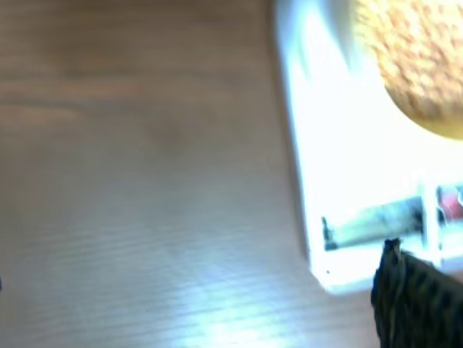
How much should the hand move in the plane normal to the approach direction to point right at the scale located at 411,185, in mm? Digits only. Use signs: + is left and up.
-134, -63
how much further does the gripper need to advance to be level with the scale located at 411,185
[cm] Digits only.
13.2
